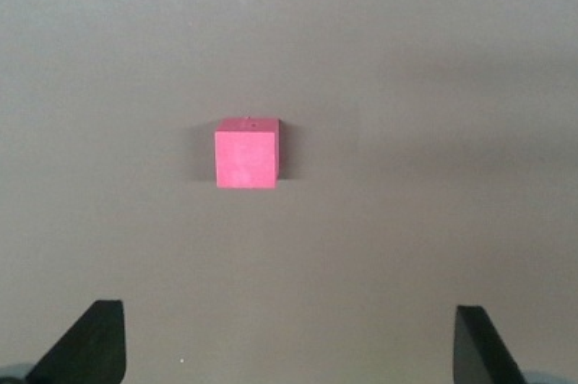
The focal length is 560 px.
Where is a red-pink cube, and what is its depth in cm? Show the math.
Position in the image: (244, 140)
Edge pixels: (216, 153), (278, 153)
Size in pixels = 278 - 216 = 62 px
Real size ~ 6.2 cm
Depth = focal length * real size / size in pixels = 560 * 6.2 / 62 = 56.0 cm
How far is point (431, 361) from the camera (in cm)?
68.7
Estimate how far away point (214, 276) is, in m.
0.654
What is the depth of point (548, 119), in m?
0.620
